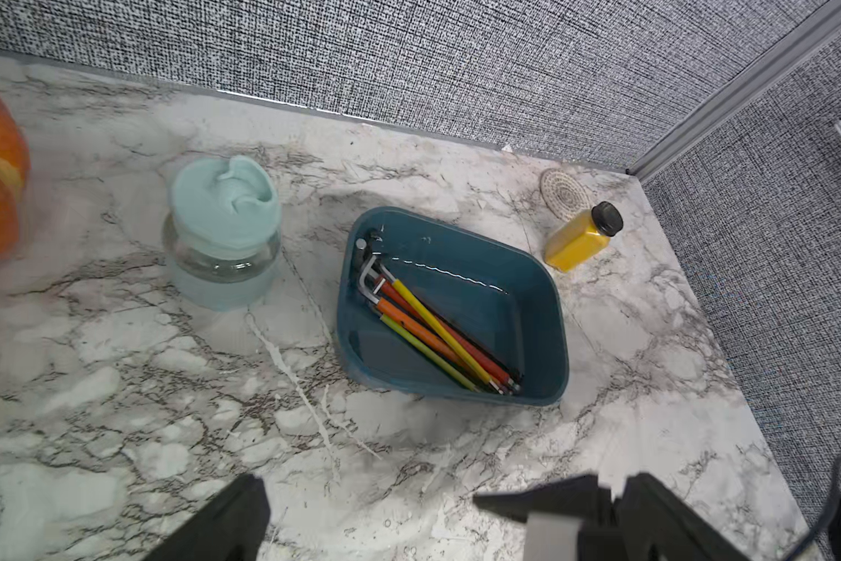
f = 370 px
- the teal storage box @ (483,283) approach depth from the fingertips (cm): 34.5
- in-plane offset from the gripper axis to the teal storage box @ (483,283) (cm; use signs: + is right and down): 5.7, 12.3
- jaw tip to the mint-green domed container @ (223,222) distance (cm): 21.7
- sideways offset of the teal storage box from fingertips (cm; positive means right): 5.7
